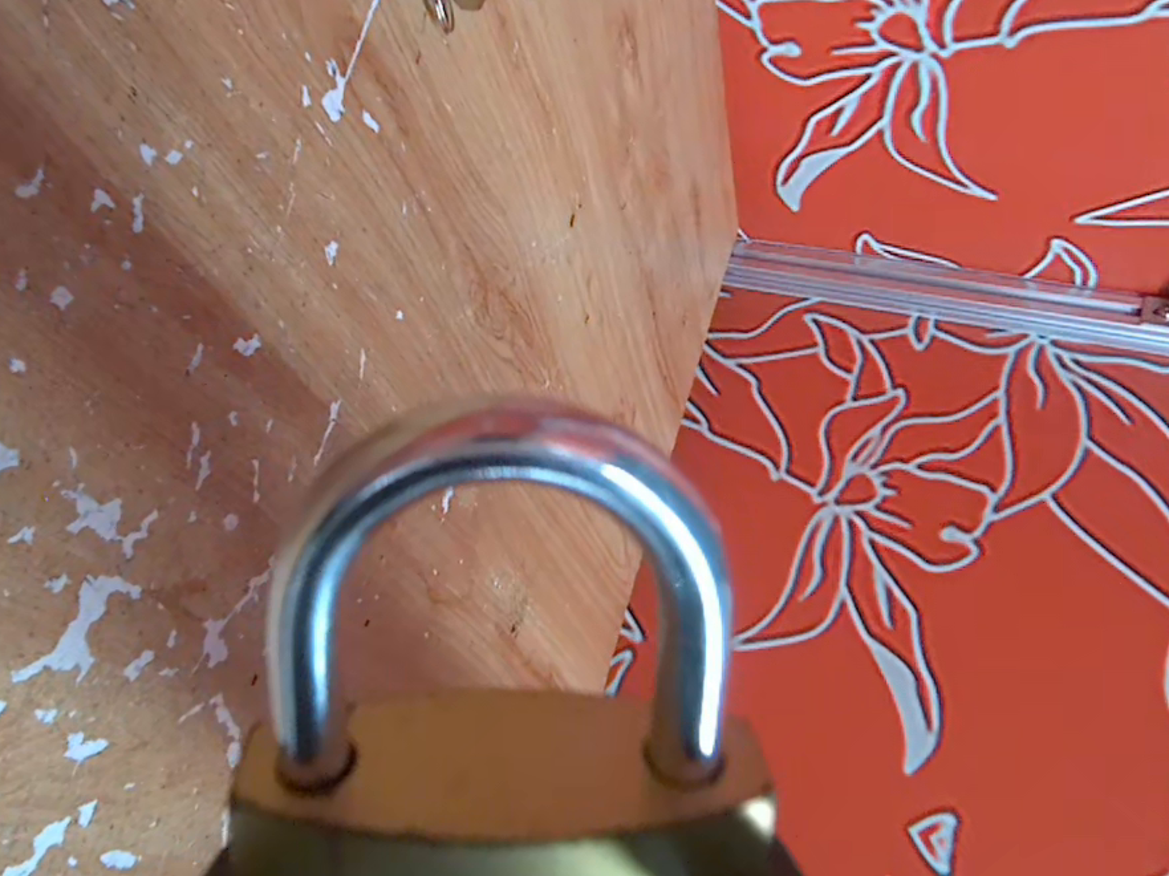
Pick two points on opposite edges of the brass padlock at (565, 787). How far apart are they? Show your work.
Real size ≈ 4.7 cm
Endpoints: (247, 754), (774, 810)
Apparent size = √((774 - 247)² + (810 - 754)²) = 530 px
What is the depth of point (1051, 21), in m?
0.601
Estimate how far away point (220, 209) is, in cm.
24.2
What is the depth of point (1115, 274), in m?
0.769
